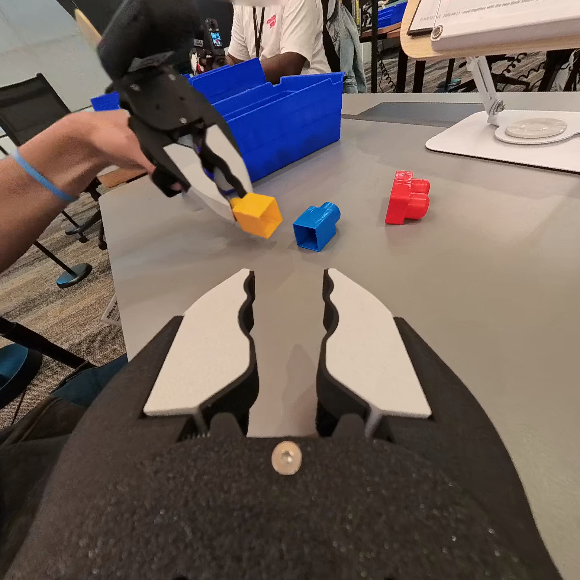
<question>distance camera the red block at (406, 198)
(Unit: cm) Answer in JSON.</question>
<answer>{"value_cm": 25.0}</answer>
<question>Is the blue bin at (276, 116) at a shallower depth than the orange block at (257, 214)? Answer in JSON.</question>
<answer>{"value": false}</answer>
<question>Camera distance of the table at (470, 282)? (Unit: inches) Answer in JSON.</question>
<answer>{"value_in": 8.0}</answer>
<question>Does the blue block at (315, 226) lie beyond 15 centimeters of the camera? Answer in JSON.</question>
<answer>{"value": true}</answer>
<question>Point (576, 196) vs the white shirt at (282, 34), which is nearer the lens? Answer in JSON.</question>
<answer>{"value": "point (576, 196)"}</answer>
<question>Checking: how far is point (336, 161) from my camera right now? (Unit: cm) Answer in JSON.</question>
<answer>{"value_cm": 42.7}</answer>
